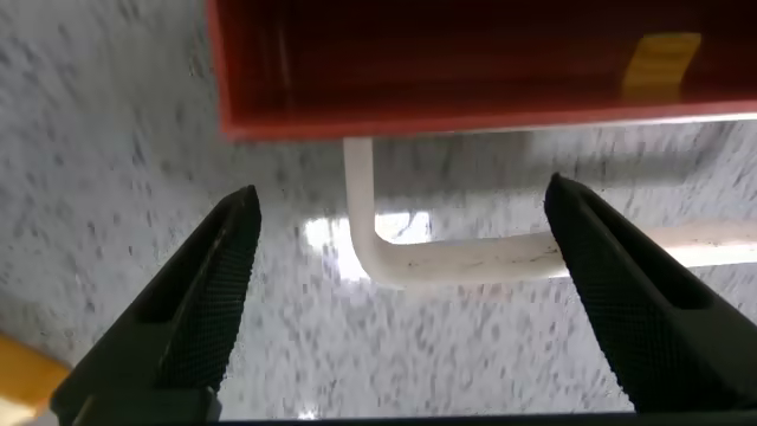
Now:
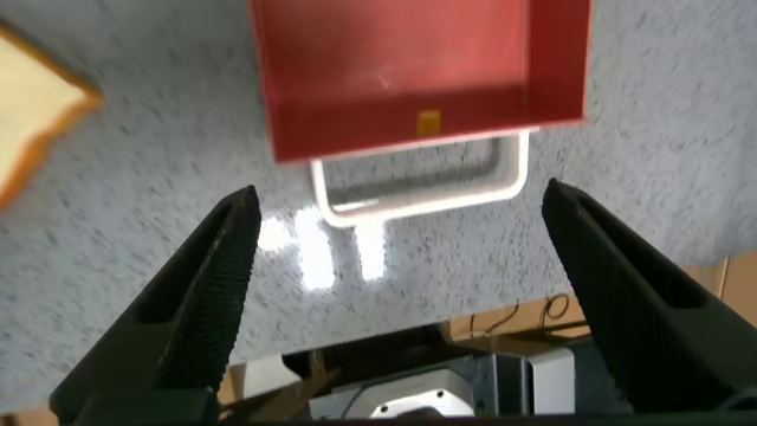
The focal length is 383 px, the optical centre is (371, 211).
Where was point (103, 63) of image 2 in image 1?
[52, 323]
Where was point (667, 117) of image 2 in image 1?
out of view
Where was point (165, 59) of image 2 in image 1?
hidden
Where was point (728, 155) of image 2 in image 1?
out of view
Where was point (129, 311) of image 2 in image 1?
on the gripper
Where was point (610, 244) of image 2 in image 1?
on the gripper
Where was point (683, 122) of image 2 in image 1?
out of view
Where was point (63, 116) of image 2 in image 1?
out of view
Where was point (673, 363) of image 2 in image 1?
on the gripper
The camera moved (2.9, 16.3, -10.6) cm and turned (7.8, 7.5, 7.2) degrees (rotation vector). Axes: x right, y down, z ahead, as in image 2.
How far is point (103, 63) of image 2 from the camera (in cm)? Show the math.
Match in image 1: (52, 323)
Lens distortion: small
With the camera's turn undone = (52, 323) rotated by (-7.8, -7.5, -7.2) degrees = (-45, 454)
Shift in y = 454 - 63 = 391 px
Pixels from centre = 454 - 211 = 243 px
Depth = (focal length * move down - pixels from centre * move ahead) / shift = (383 * 16.3 - 243 * (-10.6)) / 391 = (6242.9 - (-2575.8)) / 391 = 8818.7 / 391 = 22.6 cm
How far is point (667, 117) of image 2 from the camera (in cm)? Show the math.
Match in image 1: out of view, so can't triangulate
Depth ~ 33.0 cm
